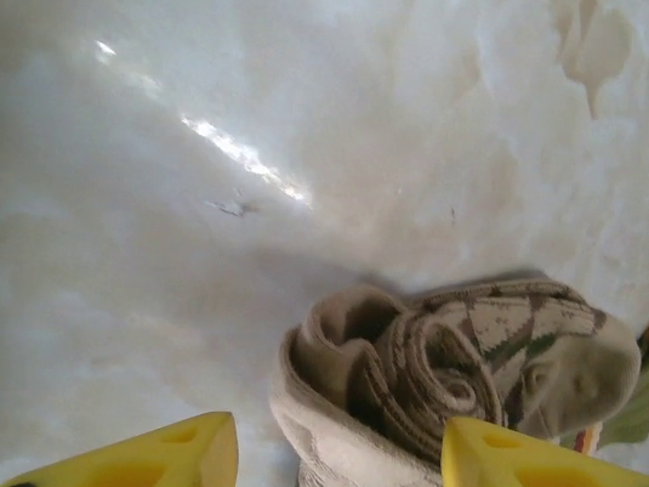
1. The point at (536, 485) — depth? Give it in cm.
6.9
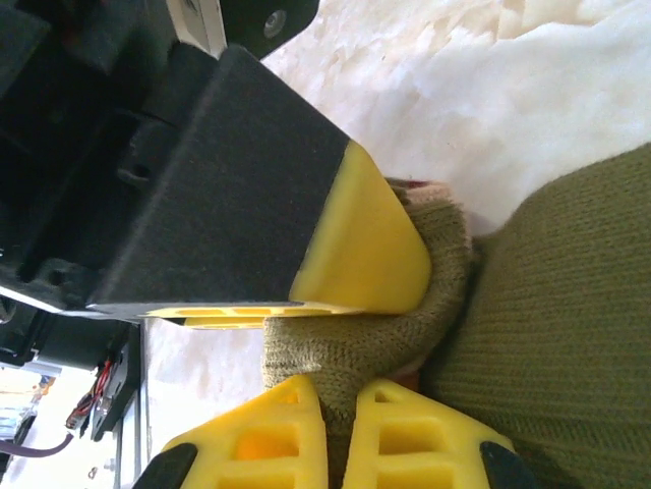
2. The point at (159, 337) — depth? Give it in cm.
31.5
